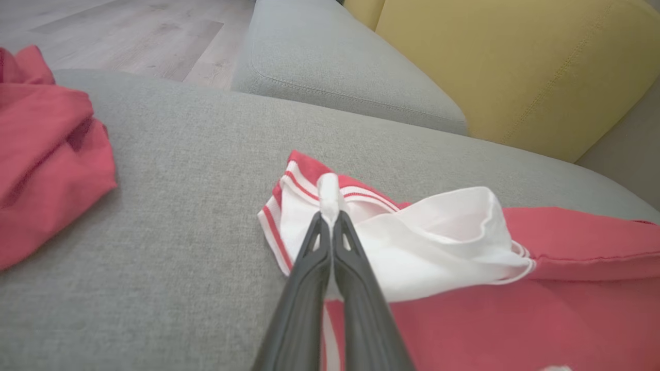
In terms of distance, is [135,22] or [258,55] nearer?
[258,55]

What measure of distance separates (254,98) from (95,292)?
0.813ft

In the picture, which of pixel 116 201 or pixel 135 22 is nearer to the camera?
pixel 116 201

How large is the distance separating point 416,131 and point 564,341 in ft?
0.896

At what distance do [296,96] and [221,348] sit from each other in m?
0.453

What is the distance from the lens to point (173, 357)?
0.336ft

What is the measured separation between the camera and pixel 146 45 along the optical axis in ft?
3.996

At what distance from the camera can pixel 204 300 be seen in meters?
0.121

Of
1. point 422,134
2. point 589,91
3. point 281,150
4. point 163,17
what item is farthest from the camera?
point 163,17

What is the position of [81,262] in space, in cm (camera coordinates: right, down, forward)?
(-12.1, 3.2, 11.7)

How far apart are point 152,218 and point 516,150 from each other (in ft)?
1.677

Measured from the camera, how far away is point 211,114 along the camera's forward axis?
24.4 cm

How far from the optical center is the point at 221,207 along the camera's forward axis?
0.529ft

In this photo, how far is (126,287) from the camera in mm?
115

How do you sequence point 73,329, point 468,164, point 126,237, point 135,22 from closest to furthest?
point 73,329 < point 126,237 < point 468,164 < point 135,22

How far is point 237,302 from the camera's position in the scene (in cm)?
12.4

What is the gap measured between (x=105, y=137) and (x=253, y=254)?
13.1 centimetres

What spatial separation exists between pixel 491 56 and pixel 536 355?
0.740 metres

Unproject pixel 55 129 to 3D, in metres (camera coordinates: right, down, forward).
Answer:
(-0.155, -0.038, 0.133)

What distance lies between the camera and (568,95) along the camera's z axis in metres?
0.518

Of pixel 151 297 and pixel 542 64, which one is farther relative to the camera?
pixel 542 64

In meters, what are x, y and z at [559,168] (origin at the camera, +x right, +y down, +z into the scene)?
(0.386, -0.047, 0.410)

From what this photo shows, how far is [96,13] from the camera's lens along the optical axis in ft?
4.511
